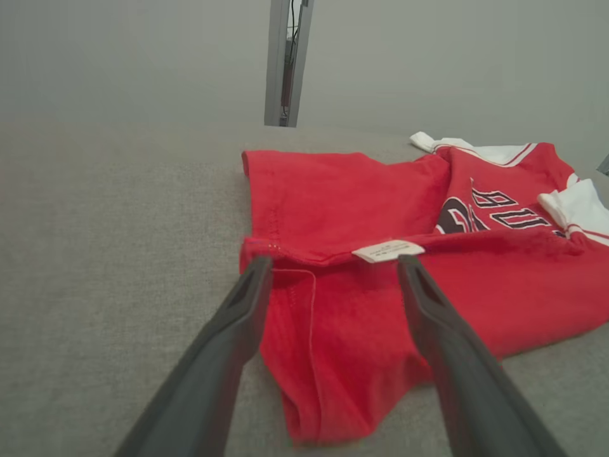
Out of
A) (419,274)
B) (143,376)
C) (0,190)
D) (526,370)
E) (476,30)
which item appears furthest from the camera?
(476,30)

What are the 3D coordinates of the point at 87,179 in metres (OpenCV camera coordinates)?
(-0.148, -0.034, 0.229)

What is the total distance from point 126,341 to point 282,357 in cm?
6.9

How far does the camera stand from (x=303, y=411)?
0.380ft

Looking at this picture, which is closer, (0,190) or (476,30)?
(0,190)

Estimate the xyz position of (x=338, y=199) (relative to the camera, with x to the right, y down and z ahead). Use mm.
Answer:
(26, -22, 233)

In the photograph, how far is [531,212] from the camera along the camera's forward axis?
263mm

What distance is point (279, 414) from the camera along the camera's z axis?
0.419ft

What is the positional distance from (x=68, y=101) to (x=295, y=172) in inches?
21.69

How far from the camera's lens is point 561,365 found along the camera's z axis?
0.526ft

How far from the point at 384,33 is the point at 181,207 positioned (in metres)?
0.561

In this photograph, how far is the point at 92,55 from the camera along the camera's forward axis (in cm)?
53.6

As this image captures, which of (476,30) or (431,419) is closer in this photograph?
(431,419)

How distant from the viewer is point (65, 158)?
249 mm

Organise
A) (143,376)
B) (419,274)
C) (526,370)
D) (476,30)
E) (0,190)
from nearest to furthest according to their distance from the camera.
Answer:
(419,274), (143,376), (526,370), (0,190), (476,30)

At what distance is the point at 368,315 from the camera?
0.151 meters

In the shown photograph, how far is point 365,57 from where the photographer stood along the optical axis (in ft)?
1.986

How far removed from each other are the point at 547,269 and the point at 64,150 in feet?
1.218

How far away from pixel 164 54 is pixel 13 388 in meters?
0.568

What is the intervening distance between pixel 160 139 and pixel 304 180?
15.1cm

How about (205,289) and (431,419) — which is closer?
(431,419)

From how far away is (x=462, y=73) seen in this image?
25.22 inches

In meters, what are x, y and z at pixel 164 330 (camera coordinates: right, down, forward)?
(-0.064, 0.047, 0.147)
